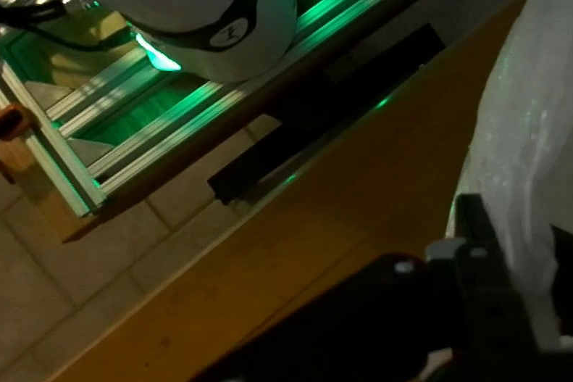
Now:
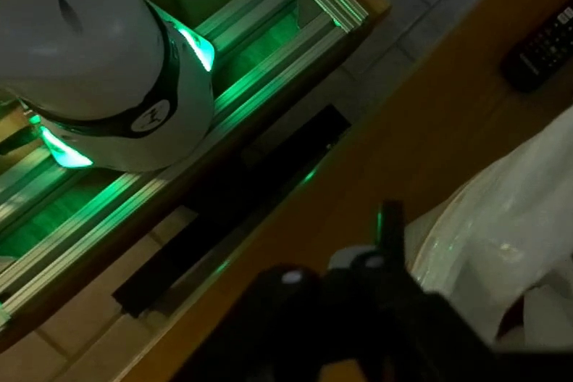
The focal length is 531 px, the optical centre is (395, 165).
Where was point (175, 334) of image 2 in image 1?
[236, 239]
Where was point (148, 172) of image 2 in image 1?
[230, 82]
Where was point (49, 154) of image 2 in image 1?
[145, 54]
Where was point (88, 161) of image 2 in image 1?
[177, 66]
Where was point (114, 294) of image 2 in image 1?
[209, 181]
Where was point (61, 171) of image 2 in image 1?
[155, 72]
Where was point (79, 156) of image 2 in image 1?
[168, 60]
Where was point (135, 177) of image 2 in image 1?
[218, 85]
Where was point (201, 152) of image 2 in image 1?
[281, 69]
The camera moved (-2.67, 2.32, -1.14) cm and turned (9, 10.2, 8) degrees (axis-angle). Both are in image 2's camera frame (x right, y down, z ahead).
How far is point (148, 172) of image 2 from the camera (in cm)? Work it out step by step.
In image 1: (230, 82)
Lens distortion: small
Corrected for the turn = (230, 82) rotated by (-9, -10.2, -8) degrees = (116, 195)
Disparity in x = 116 - 148 = -32 px
Pixels from centre = 116 - 395 = -279 px
Depth = (focal length * move right - pixels from centre * move ahead) / disparity = (531 * (-2.67) - (-279) * (-1.14)) / (-32) = (-1417.77 - 318.06) / (-32) = -1735.83 / (-32) = 54.2 cm
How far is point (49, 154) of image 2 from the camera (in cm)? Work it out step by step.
In image 1: (145, 54)
Lens distortion: small
Corrected for the turn = (145, 54) rotated by (-9, -10.2, -8) degrees = (14, 177)
Disparity in x = 14 - 49 = -35 px
Pixels from centre = 14 - 395 = -381 px
Depth = (focal length * move right - pixels from centre * move ahead) / disparity = (531 * (-2.67) - (-381) * (-1.14)) / (-35) = (-1417.77 - 434.34) / (-35) = -1852.11 / (-35) = 52.9 cm
